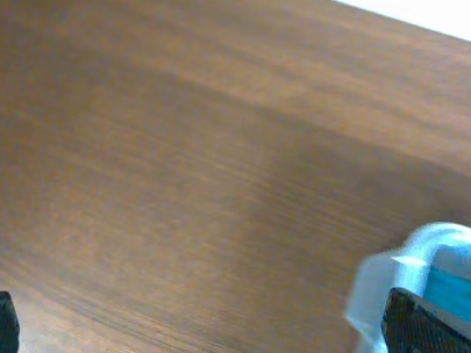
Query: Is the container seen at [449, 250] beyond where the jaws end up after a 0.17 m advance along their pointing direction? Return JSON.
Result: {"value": false}
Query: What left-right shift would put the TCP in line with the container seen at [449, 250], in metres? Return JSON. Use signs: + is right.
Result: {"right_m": 0.164}
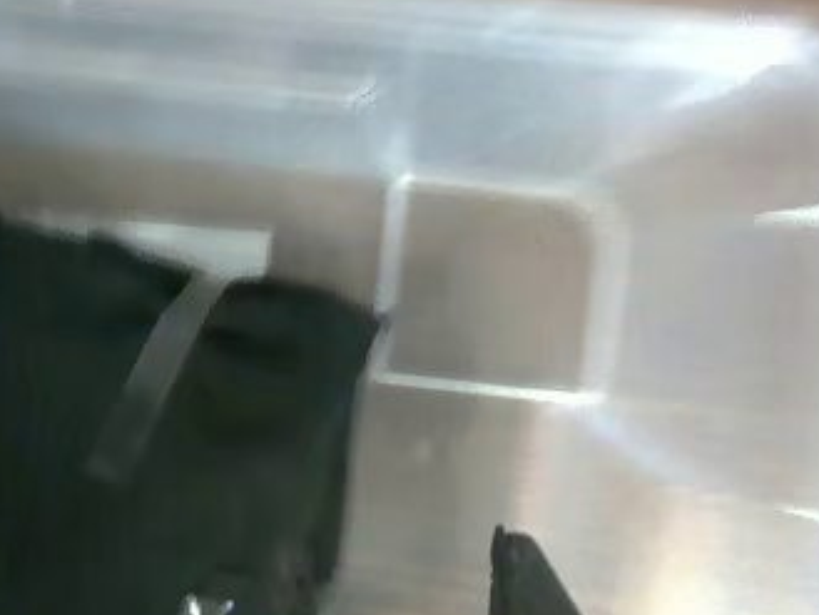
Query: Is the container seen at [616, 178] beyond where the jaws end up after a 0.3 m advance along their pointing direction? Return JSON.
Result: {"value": false}
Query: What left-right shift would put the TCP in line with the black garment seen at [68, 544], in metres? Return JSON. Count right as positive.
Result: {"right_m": -0.081}
